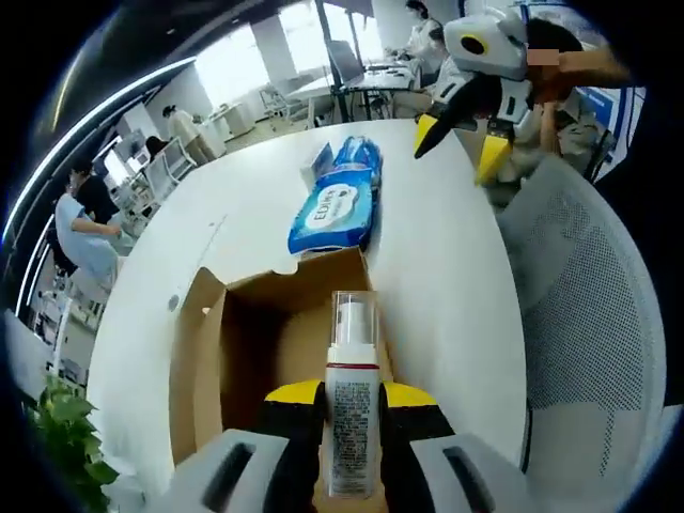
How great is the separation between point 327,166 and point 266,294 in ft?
1.02

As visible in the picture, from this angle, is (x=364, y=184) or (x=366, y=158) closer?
(x=364, y=184)

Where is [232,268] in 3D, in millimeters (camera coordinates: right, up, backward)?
(-214, 18, -363)

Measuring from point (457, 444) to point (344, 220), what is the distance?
293mm

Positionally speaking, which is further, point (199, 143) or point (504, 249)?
point (199, 143)

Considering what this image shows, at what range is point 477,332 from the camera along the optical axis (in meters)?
0.23

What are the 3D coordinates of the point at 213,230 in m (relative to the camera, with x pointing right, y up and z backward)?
(-0.326, 0.113, -0.448)

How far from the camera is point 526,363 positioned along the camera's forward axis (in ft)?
0.66

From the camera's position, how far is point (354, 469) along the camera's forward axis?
3.11 inches

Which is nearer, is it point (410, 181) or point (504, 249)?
point (504, 249)

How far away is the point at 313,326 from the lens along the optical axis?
270mm

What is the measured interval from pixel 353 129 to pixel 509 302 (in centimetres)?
63.8

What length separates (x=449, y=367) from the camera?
0.22 m

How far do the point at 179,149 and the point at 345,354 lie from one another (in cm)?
306.7

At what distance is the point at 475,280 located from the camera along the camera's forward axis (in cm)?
26.2

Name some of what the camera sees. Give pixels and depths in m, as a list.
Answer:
- spray bottle (351, 417): 0.091 m

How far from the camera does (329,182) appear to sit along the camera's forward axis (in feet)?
1.23

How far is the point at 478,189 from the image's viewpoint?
35.0 cm
